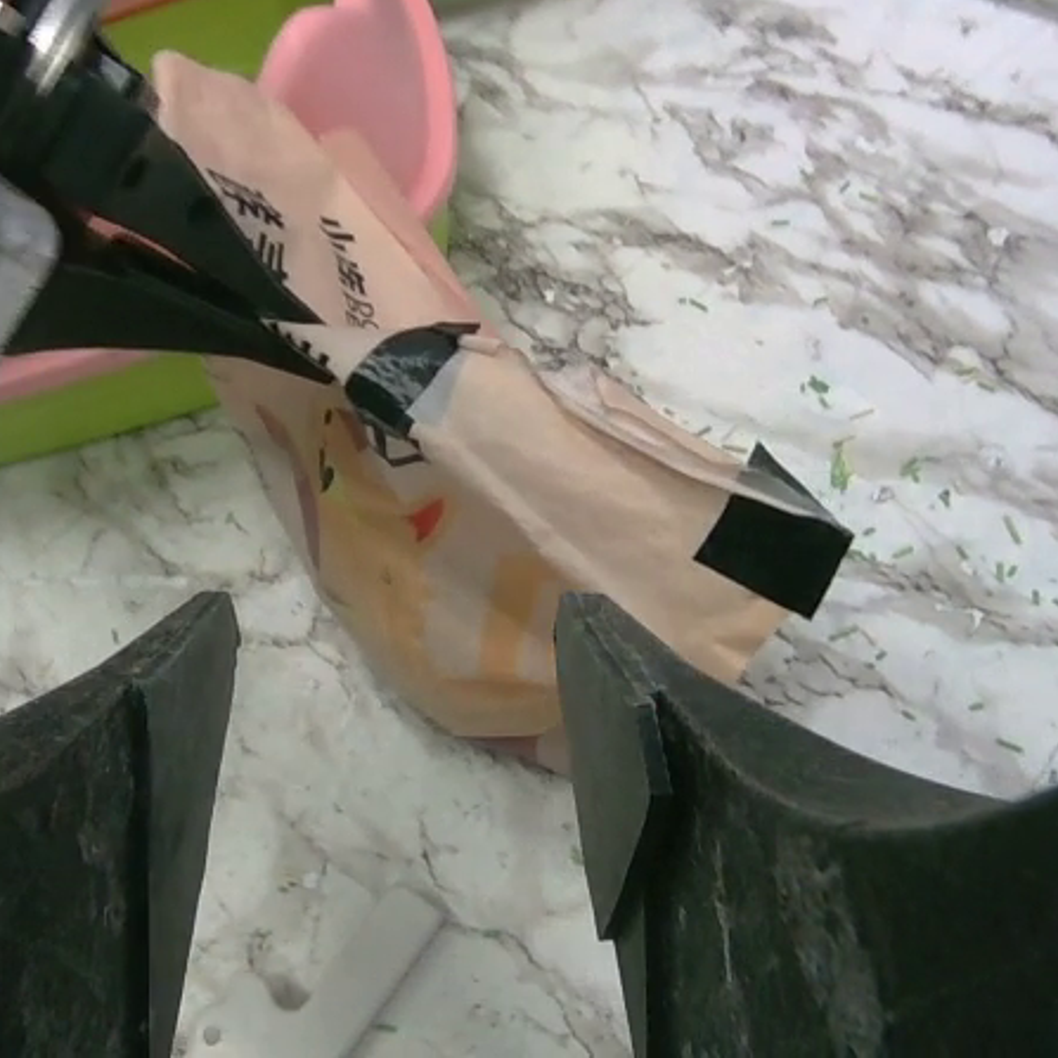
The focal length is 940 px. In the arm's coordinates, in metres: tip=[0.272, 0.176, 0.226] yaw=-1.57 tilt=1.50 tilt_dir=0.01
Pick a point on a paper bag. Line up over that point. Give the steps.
Paper bag: pixel (450, 488)
Going straight down, the gripper lands at: (549, 894)
Gap right in the picture ≈ 0.000 m
Gap up in the picture ≈ 0.062 m
Picture right, in the arm's axes = (cos(yaw), sin(yaw)) = (cos(-1.57), sin(-1.57)) = (0.001, -1.000)
Picture up, in the arm's axes = (-sin(yaw), cos(yaw)) = (1.000, 0.001)
Move = gap right × picture right + gap up × picture up = 0.000 × (0.001, -1.000) + 0.062 × (1.000, 0.001) = (0.062, 0.000) m
Target = tip + move = (0.272, 0.176) + (0.062, 0.000) = (0.334, 0.176) m
Length of the move = √(0.062² + 0.000²) = 0.062 m
Lined up already (within 0.02 m)? 0.062 ≥ 0.02, so no
